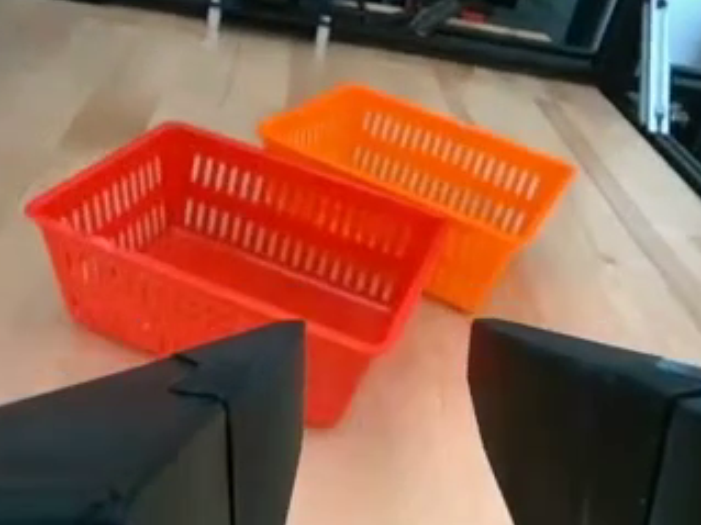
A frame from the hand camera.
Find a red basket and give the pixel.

(218,249)

